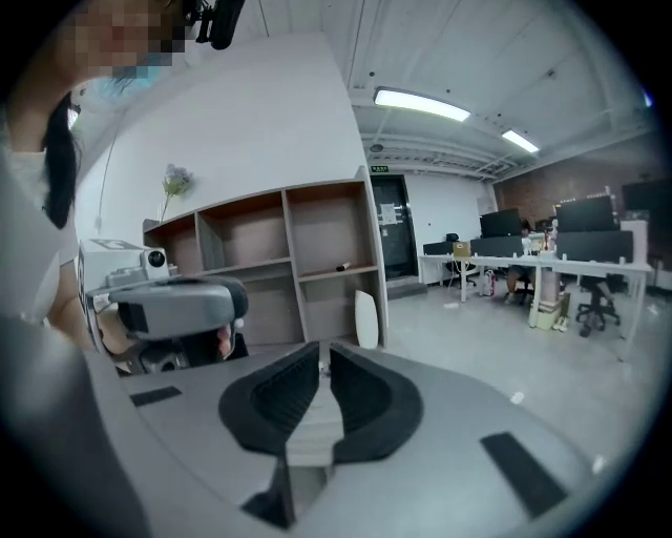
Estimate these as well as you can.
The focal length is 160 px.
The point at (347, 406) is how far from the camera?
Approx. 8.5 centimetres
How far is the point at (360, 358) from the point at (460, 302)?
Approx. 312.9 centimetres
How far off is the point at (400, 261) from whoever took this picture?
Approx. 337.8 centimetres
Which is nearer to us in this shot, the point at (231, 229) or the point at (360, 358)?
The point at (360, 358)
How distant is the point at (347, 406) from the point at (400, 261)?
Approx. 364.6 centimetres
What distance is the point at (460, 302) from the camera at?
Approx. 224.5 centimetres
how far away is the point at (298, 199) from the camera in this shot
Approx. 51.9 centimetres
